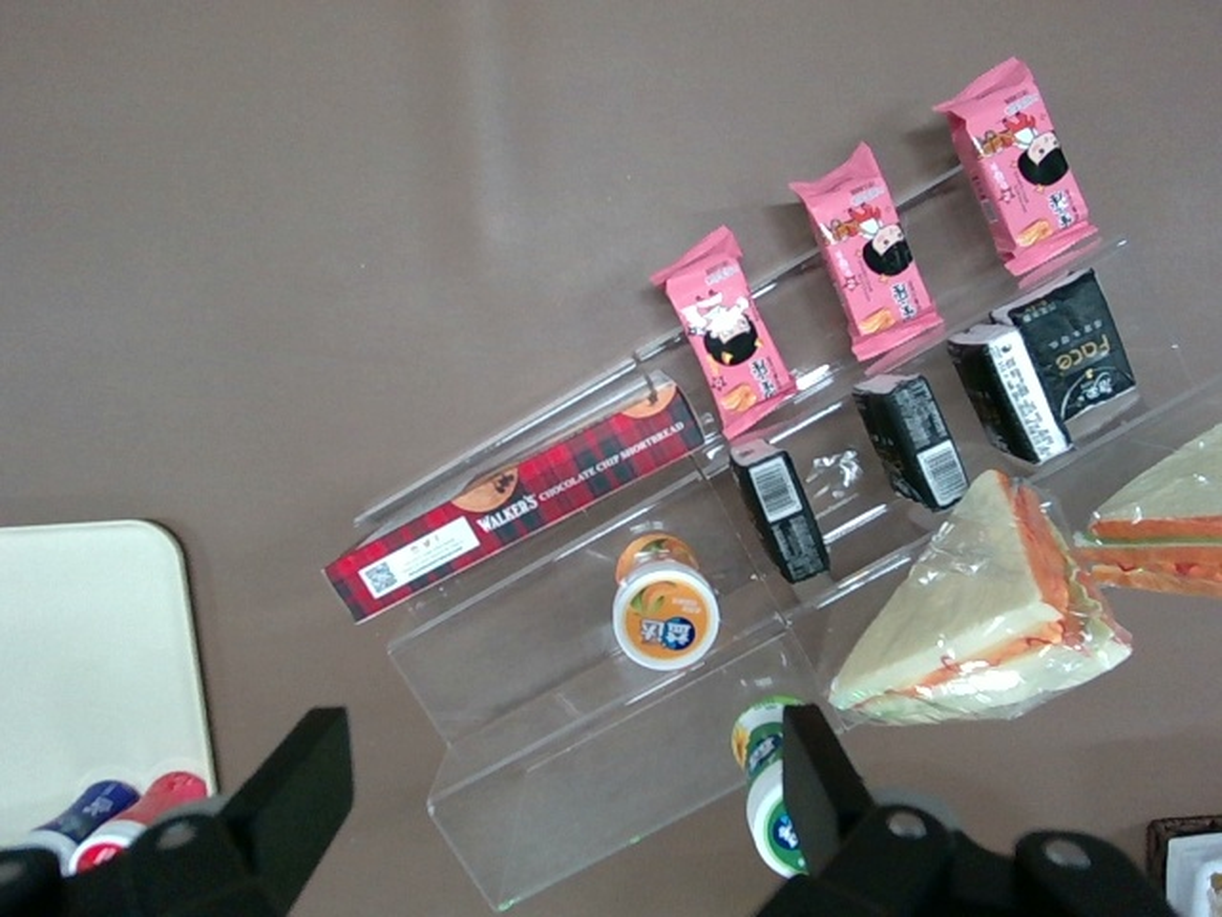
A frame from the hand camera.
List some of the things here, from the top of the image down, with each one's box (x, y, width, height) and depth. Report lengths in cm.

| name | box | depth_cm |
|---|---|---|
| pink snack packet | [934, 57, 162, 218] | 44.4 |
| pink snack packet | [790, 143, 153, 218] | 45.1 |
| pink snack packet | [651, 227, 145, 212] | 46.6 |
| small black box | [993, 271, 143, 151] | 40.6 |
| small black box | [947, 325, 124, 139] | 38.7 |
| small black box | [853, 374, 115, 136] | 38.9 |
| red plaid cookie box | [325, 382, 378, 241] | 42.9 |
| wrapped sandwich | [1081, 424, 141, 174] | 34.2 |
| small black box | [731, 439, 98, 144] | 39.5 |
| wrapped sandwich | [831, 472, 299, 252] | 30.6 |
| white plastic tray | [0, 520, 216, 324] | 56.6 |
| white orange round container | [613, 531, 107, 140] | 37.8 |

